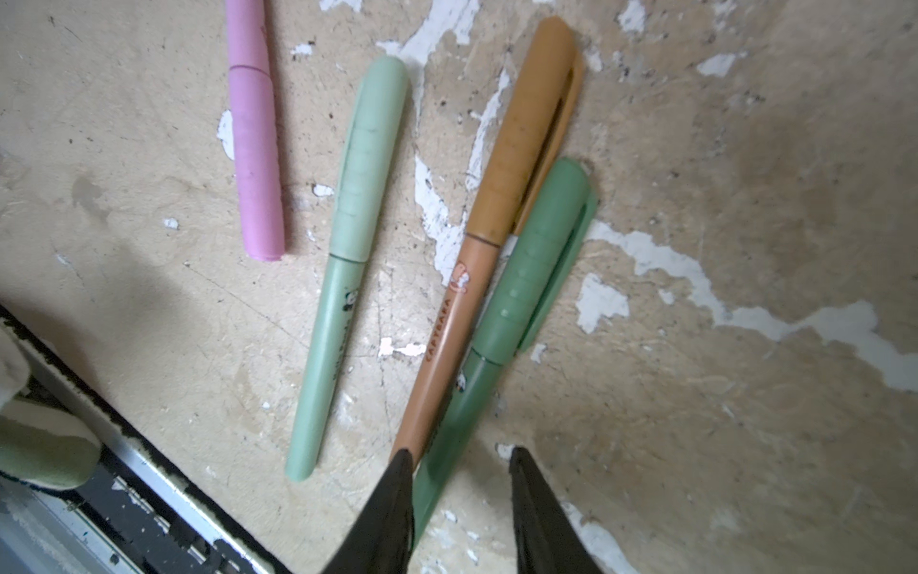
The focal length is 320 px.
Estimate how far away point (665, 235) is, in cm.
9.5
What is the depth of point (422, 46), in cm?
10.3
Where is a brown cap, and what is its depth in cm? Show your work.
Location: (546, 90)
Edge pixels: (502, 122), (560, 143)
Apparent span = sqrt((560 - 502)**2 + (143 - 122)**2) = 62 px
Physical span ~ 1.8 cm
Distance from the camera = focal length * physical span / apparent span = 320 * 1.8 / 62 = 9.3 cm
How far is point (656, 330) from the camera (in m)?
0.098
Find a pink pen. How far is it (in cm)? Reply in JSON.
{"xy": [246, 37], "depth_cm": 10.3}
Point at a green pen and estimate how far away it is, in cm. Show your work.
Location: (361, 178)
Edge pixels: (292, 480), (390, 56)
Apparent span = sqrt((390 - 292)**2 + (480 - 56)**2) = 435 px
Physical span ~ 13.7 cm
Distance from the camera = focal length * physical span / apparent span = 320 * 13.7 / 435 = 10.1 cm
